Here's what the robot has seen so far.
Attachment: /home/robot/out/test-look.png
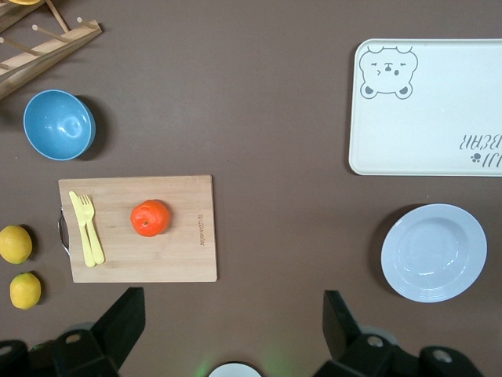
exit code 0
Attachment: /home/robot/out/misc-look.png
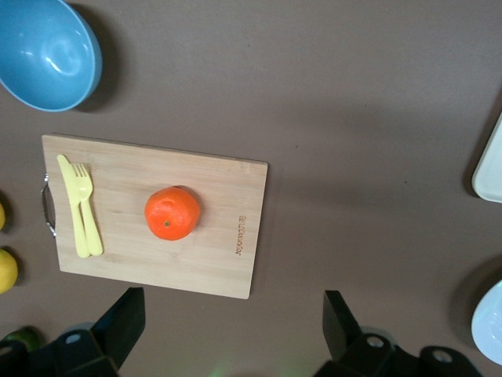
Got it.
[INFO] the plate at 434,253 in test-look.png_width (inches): 8.8
